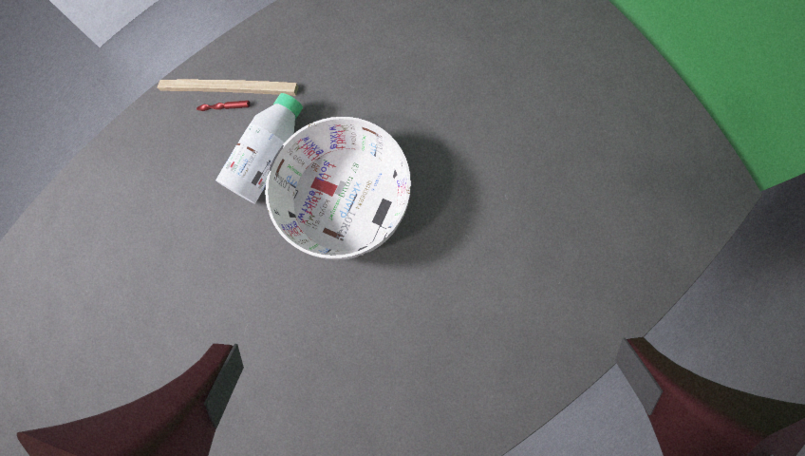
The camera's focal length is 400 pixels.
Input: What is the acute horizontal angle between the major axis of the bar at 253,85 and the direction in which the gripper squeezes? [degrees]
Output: 9
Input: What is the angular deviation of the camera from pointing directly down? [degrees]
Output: 11
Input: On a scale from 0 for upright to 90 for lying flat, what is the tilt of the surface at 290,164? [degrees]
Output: 13
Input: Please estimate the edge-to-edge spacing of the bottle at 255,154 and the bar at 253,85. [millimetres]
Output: 18
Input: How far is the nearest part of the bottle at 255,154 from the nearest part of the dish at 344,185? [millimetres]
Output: 11
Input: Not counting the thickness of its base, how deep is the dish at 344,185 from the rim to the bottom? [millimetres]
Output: 50
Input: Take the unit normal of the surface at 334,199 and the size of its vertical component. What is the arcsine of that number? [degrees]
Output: 90
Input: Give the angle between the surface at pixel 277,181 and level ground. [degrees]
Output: 82
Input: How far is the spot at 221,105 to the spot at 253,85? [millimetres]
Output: 47
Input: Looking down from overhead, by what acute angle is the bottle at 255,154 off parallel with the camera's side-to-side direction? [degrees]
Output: 63
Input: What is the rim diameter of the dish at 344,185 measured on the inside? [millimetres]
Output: 132
